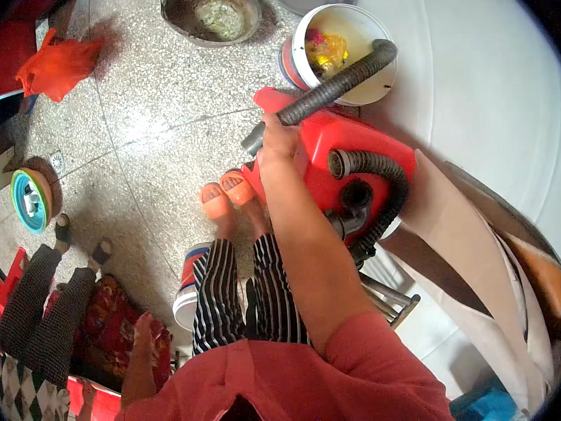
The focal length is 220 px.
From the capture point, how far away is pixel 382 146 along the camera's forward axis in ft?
1.270

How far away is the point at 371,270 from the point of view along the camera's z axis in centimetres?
106.1

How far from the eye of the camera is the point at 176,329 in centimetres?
126.3

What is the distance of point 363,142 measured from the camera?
14.42 inches

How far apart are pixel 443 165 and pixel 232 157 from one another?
73.3cm

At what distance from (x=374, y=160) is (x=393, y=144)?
96 millimetres

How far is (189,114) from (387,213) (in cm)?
70.4

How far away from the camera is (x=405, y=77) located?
49.1cm

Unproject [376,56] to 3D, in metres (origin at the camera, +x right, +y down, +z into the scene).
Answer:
(0.200, -0.315, 0.323)

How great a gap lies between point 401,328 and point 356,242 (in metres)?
0.546

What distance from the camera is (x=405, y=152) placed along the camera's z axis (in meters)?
0.419

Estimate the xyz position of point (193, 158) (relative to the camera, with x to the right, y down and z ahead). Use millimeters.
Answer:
(-331, -203, 768)

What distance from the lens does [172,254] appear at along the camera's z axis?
96.8 centimetres

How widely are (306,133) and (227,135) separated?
0.447m

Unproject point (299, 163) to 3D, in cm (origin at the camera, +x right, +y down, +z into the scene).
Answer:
(3.6, -9.2, 41.2)

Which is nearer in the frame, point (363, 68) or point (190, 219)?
point (363, 68)

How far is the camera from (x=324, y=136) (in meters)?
0.361

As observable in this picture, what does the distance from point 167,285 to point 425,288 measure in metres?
1.246

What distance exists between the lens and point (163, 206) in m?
0.831
